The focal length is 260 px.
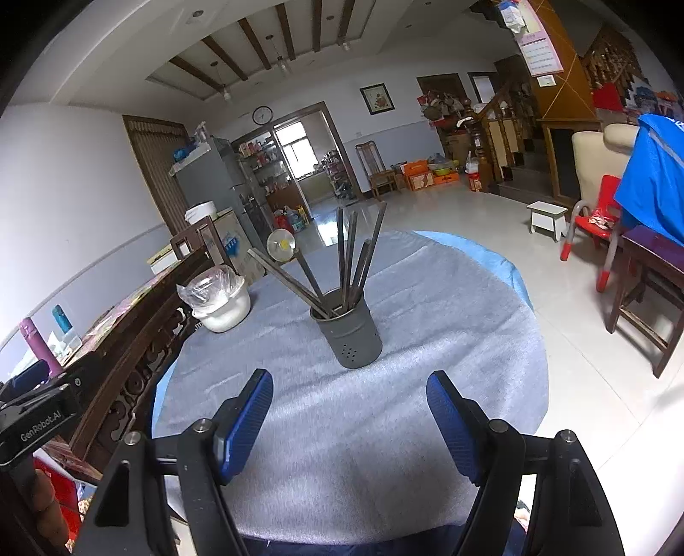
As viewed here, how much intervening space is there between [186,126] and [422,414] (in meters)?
4.914

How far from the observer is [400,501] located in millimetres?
202

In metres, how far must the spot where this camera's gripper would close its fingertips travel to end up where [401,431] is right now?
0.194

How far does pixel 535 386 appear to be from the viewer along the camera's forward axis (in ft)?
0.863

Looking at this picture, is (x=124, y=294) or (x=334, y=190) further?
(x=334, y=190)

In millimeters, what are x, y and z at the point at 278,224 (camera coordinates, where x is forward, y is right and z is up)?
(4097, -1102, 1268)

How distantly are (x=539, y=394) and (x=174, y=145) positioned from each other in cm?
417.6

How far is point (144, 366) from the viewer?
0.555 meters

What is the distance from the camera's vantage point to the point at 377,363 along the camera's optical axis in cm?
37.7

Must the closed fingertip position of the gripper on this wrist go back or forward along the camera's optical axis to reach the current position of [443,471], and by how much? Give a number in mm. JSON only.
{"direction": "forward", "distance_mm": 83}

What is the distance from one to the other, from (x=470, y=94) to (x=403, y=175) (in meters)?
2.575

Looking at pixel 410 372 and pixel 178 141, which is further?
pixel 178 141

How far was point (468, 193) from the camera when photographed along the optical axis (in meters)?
2.942

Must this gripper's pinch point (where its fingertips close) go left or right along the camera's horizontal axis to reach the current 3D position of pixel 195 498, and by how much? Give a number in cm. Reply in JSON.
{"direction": "left", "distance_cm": 3.8}

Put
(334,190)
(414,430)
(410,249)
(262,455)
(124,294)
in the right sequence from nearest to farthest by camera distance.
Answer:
(414,430), (262,455), (410,249), (124,294), (334,190)

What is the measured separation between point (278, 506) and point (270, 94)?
203.97 inches

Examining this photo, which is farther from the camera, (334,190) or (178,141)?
(334,190)

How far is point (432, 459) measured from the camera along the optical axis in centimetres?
22.9

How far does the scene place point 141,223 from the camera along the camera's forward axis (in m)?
1.799

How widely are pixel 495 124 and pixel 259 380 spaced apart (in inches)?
138.96

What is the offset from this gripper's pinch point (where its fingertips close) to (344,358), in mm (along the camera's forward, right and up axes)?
(254, -3, -47)

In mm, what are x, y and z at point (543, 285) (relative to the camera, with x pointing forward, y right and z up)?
(1162, 1096, 90)

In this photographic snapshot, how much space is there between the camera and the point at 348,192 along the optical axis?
4.772 meters

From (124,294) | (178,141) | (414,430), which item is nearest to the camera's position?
(414,430)

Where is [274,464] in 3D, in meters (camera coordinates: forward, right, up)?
(0.286, -0.093, -0.210)

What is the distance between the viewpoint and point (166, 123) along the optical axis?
93.96 inches

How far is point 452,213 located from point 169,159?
348.6cm
